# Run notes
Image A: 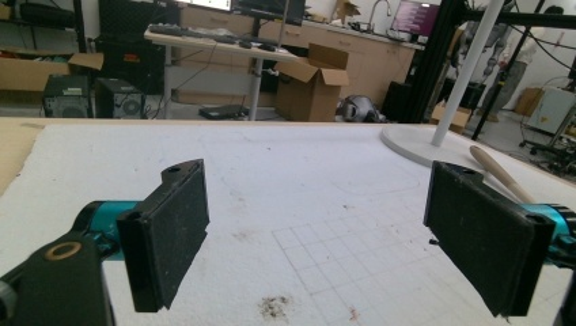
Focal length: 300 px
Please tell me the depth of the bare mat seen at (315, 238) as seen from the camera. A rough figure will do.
0.3 m

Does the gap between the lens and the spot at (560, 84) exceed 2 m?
yes

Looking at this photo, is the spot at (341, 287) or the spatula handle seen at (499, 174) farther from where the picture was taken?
the spatula handle seen at (499, 174)

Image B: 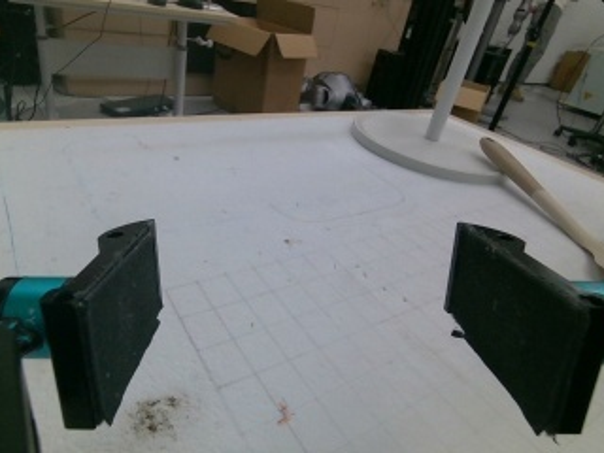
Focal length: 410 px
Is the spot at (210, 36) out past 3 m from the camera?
no

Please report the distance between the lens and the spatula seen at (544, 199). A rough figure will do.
0.4 m

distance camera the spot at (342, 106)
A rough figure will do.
2.6 m

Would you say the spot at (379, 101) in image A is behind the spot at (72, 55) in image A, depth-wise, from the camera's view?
yes

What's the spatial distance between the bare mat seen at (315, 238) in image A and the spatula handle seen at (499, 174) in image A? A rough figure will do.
0.4 m

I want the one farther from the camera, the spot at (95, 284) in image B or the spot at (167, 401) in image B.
the spot at (167, 401) in image B

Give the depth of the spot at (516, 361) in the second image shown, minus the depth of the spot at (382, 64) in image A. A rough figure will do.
-3.1 m

